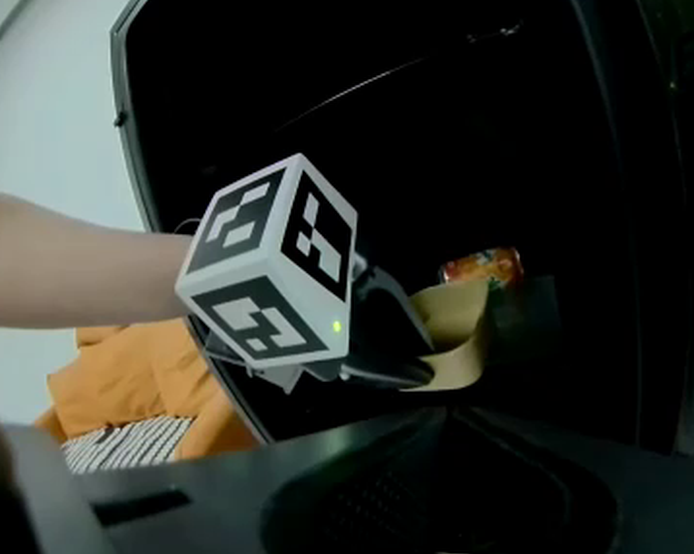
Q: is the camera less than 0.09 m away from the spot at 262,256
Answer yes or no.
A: No
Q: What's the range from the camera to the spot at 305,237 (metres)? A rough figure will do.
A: About 0.14 m
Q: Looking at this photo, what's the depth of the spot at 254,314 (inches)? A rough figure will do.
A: About 5 in
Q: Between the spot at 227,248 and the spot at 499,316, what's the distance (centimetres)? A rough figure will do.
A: About 37 cm
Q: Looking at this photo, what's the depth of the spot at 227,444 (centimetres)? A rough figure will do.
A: About 53 cm
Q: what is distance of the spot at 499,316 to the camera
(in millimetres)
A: About 375 mm
